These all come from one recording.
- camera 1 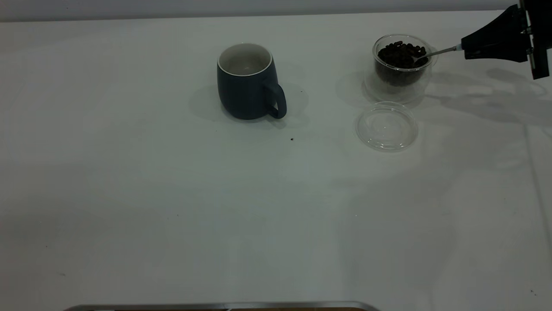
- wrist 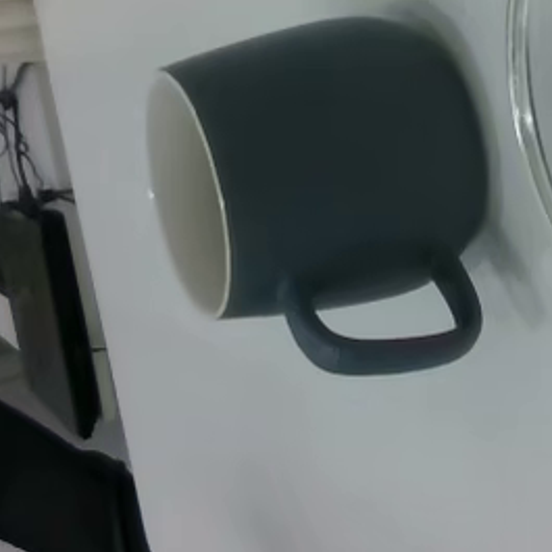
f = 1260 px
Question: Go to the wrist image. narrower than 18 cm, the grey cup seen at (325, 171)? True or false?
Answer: True.

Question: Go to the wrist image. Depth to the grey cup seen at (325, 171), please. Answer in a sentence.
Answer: The depth is 36.2 cm.

